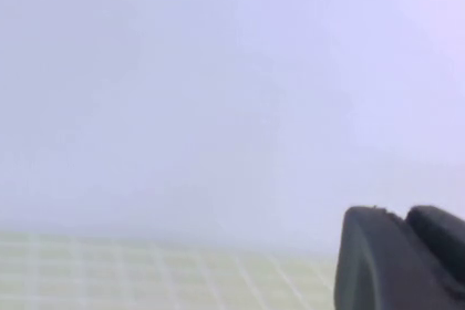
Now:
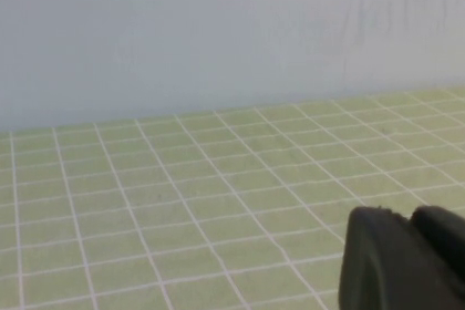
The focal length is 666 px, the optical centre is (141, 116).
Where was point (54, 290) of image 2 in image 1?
out of view
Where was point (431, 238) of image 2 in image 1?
on the gripper
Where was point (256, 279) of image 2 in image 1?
out of view
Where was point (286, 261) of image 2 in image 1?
out of view
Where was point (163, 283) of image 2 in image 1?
out of view
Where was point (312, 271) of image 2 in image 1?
out of view
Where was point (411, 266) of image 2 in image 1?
on the gripper
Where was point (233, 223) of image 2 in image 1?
out of view
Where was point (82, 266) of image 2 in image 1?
out of view
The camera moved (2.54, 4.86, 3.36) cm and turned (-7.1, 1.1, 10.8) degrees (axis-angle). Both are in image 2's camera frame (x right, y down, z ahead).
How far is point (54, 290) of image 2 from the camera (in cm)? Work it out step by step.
In image 1: out of view, so can't triangulate
Depth by eye ~ 46.8 cm
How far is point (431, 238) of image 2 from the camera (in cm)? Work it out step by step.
In image 1: it moves with the camera, so can't triangulate
Depth by eye ~ 9.8 cm
